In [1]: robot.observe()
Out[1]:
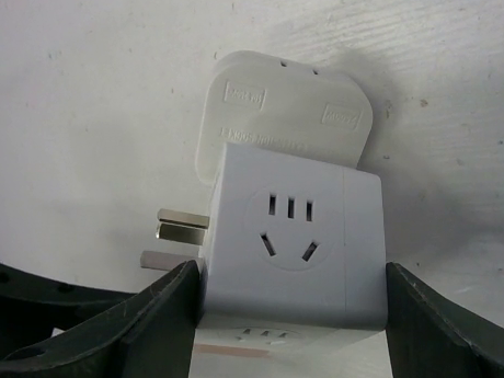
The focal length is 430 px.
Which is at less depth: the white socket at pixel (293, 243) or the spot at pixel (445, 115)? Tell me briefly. The white socket at pixel (293, 243), I think.
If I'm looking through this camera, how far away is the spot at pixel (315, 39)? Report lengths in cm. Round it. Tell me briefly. Roughly 19 centimeters from the viewpoint.
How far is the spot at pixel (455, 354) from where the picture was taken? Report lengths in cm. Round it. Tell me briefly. About 7 centimeters from the camera.
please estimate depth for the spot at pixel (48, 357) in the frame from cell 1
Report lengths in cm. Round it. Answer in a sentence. The depth is 7 centimeters.
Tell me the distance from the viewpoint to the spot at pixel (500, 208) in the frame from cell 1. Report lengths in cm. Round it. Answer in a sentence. The spot at pixel (500, 208) in the frame from cell 1 sits about 15 centimeters away.
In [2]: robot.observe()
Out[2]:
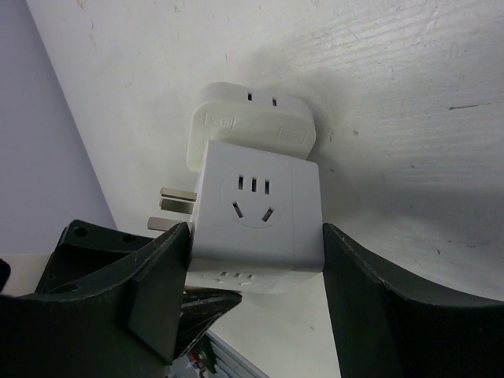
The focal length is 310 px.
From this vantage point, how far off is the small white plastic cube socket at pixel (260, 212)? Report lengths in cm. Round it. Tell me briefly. 14 centimeters, roughly.
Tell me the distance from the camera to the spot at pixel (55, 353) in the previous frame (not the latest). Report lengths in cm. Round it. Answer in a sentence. Its depth is about 8 centimeters.
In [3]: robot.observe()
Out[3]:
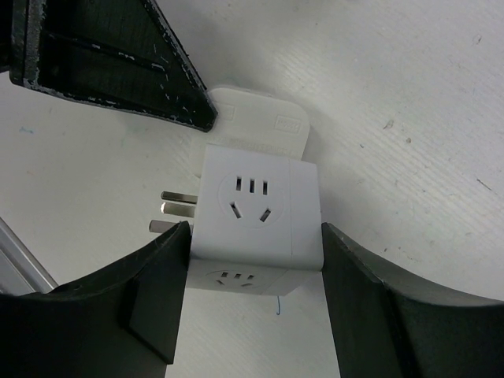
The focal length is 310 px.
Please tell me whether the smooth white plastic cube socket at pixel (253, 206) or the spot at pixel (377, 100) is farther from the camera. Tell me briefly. The spot at pixel (377, 100), by depth.
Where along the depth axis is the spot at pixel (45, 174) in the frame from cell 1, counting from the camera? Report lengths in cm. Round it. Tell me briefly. 43 centimeters or so.
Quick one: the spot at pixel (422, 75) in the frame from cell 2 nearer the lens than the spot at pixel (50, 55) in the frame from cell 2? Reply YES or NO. YES.
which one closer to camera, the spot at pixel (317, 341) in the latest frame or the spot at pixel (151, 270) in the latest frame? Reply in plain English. Going with the spot at pixel (151, 270) in the latest frame.
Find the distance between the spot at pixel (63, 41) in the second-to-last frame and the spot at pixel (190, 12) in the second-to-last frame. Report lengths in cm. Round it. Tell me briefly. Just about 39 centimeters.
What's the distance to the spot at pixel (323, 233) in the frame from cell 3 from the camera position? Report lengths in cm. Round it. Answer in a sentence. The spot at pixel (323, 233) in the frame from cell 3 sits about 14 centimeters away.
